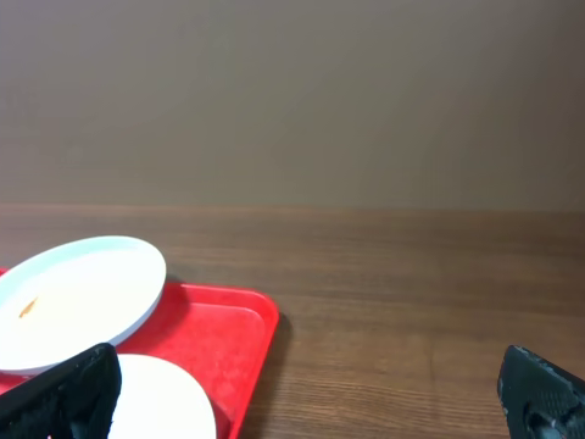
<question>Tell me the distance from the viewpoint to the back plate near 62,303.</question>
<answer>0.415m.</answer>
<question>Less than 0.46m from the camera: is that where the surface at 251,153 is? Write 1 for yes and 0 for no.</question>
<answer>0</answer>
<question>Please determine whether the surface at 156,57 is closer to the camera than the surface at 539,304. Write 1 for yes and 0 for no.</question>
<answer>0</answer>
